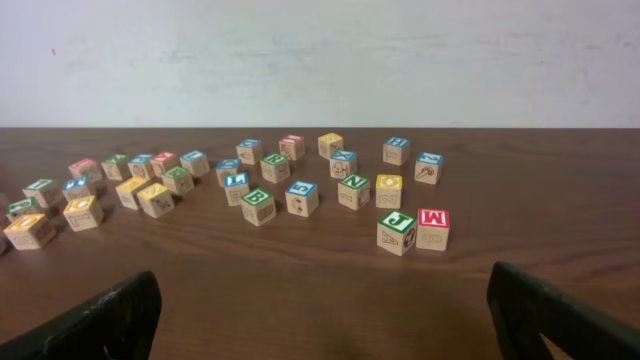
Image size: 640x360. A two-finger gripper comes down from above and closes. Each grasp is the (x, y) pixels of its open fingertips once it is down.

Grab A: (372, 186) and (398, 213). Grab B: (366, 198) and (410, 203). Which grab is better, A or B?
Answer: A

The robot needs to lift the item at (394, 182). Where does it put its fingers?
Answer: [[371, 183], [404, 216]]

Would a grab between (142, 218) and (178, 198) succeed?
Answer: Yes

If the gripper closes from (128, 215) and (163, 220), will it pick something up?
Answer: No

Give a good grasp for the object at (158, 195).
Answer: [[133, 219], [183, 196]]

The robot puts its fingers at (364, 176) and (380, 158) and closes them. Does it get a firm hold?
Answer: No

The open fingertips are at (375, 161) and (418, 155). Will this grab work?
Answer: Yes

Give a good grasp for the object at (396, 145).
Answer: [[375, 150], [418, 162]]

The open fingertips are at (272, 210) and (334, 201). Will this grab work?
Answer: No

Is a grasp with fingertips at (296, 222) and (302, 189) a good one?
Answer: Yes

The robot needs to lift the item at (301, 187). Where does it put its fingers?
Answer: [[291, 218], [323, 194]]

